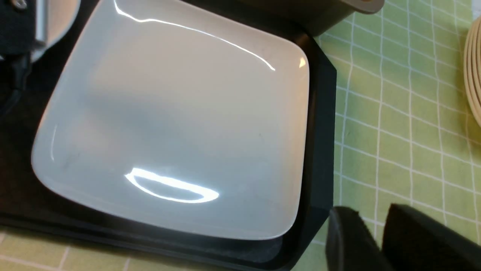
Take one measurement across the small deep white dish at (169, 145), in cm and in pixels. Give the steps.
Actual size ≈ 24.6 cm
Opposite edges: (57, 85), (304, 148)
Size in the image = √((304 - 57)² + (148 - 85)²) = 255 px
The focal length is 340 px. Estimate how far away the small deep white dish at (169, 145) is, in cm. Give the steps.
Distance from the camera = focal length · actual size / size in the image = 340 · 24.6 / 255 = 32.8 cm
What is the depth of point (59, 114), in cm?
30.6
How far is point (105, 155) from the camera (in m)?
0.311
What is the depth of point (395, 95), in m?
0.464
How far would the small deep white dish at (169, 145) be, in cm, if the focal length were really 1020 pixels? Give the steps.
Distance from the camera = focal length · actual size / size in the image = 1020 · 24.6 / 255 = 98.4 cm
